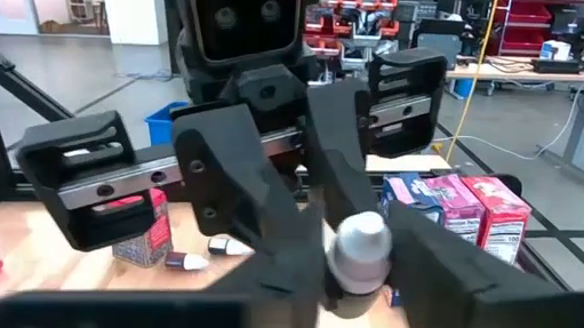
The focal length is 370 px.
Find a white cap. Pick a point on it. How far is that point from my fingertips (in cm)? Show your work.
Where the fingertips would meet: pixel (352, 215), depth ≈ 10.9 cm
White cap: pixel (359, 250), depth ≈ 9.4 cm
Ahead = object depth - fingertip depth = 9.4 - 10.9 = -1.5 cm
Right of the fingertips ≈ 0.0 cm
Down from the fingertips ≈ 0.7 cm
Distance = √(ahead² + right² + down²) = √((-1.5)² + 0.0² + 0.7²) = 1.7 cm
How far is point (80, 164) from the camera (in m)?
0.144
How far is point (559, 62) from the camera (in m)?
2.215
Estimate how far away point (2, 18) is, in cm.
482.0
